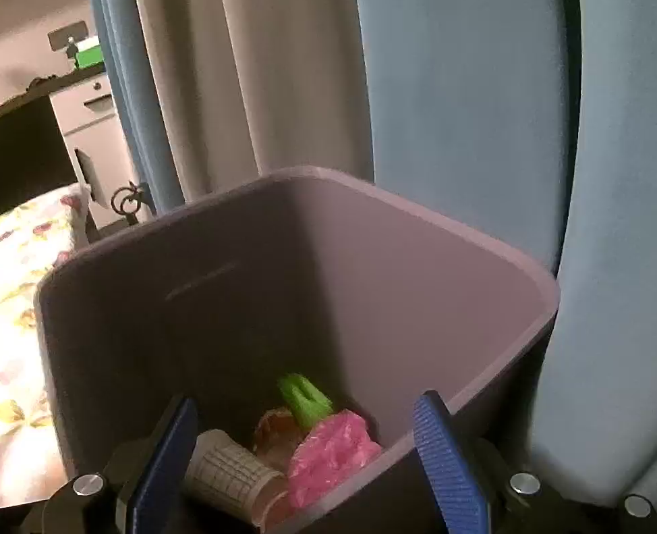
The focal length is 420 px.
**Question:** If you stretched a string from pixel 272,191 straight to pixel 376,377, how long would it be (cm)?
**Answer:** Looks like 18.6 cm.

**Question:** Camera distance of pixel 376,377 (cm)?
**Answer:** Approximately 36.8 cm.

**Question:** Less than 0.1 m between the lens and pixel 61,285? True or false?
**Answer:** False.

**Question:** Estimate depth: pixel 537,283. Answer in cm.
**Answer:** That's 19.2 cm.

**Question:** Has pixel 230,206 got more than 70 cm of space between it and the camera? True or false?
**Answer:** False.

